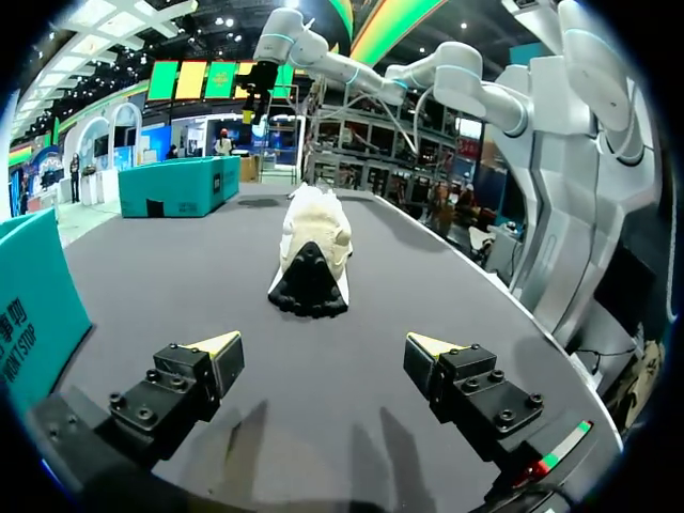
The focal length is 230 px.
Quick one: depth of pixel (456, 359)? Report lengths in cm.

7.2

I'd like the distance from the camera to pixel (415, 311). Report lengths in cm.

26.8

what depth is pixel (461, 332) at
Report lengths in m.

0.231

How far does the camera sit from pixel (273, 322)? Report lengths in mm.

224

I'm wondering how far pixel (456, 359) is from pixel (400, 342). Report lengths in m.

0.153

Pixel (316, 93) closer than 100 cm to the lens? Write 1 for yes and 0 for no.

0

